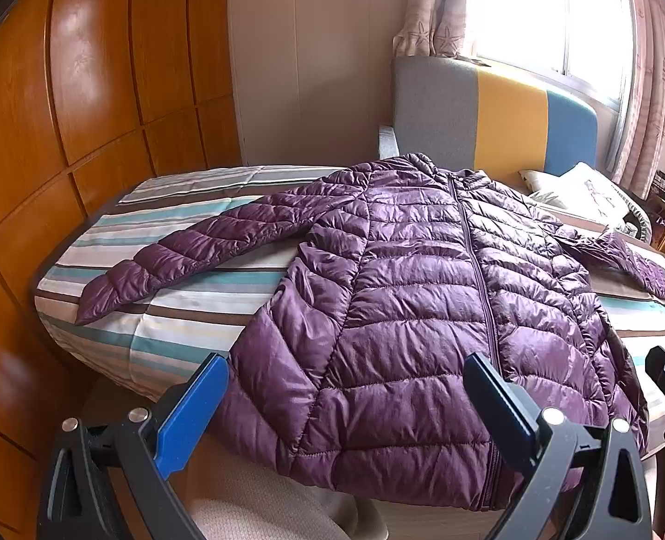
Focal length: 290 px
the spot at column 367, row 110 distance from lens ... 136.0 centimetres.
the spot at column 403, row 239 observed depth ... 36.2 centimetres.
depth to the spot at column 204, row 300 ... 32.8 centimetres.
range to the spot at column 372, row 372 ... 21.1 centimetres.
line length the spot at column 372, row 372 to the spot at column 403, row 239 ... 20.2 centimetres.
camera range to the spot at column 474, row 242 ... 36.2 centimetres.
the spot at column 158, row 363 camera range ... 26.1 centimetres.
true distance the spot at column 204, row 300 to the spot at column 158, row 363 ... 9.9 centimetres.
